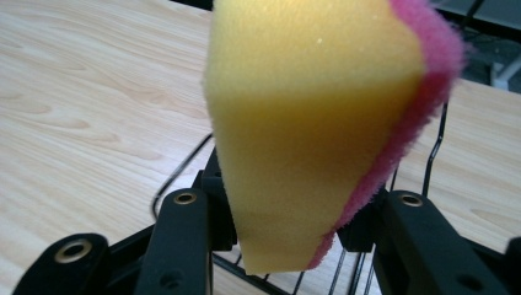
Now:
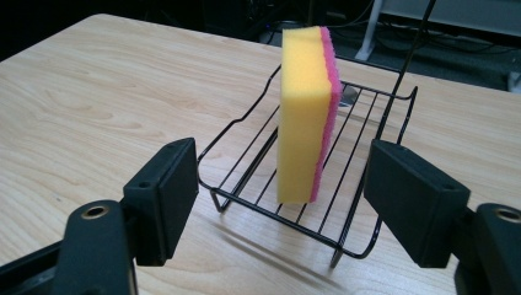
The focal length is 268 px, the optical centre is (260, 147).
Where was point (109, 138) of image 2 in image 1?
[44, 141]
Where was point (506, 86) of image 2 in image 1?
[489, 77]
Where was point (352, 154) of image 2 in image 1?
hidden
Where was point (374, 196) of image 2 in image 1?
on the gripper
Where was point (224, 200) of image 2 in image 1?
hidden
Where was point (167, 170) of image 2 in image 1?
on the gripper
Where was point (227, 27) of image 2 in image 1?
out of view
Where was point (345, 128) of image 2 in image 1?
hidden
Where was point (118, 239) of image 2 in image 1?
on the gripper
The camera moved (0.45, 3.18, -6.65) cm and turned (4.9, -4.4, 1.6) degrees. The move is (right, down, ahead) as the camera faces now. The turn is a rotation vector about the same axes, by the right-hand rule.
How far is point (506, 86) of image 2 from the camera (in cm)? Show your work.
In image 1: (489, 77)
Lens distortion: small
With the camera's turn undone = (489, 77) rotated by (-4.9, 4.4, -1.6) degrees = (520, 90)
Shift in x = 520 - 506 = 14 px
Pixels from centre = 520 - 260 = 260 px
Depth = (focal length * move right - pixels from centre * move ahead) / shift = (268 * 0.45 - 260 * (-6.65)) / 14 = (120.6 - (-1729)) / 14 = 1849.6 / 14 = 132.1 cm
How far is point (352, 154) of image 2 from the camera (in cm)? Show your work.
In image 1: hidden, so can't triangulate
Estimated depth ≈ 28.4 cm
